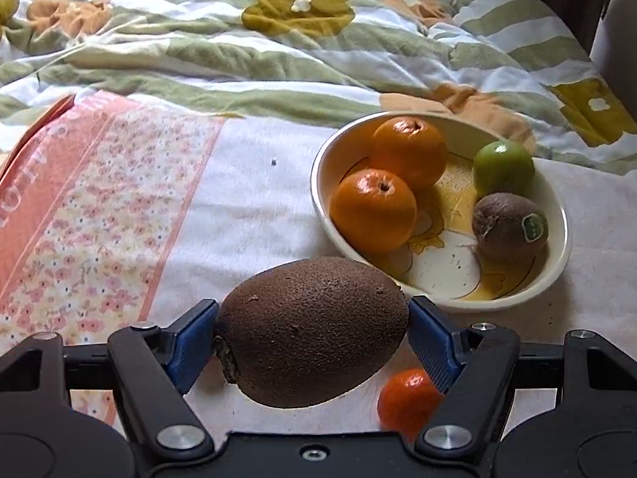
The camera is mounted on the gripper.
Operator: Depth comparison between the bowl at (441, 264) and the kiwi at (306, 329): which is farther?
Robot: the bowl
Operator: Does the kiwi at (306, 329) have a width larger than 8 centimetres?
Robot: no
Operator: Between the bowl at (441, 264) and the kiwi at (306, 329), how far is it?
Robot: 20.6 centimetres
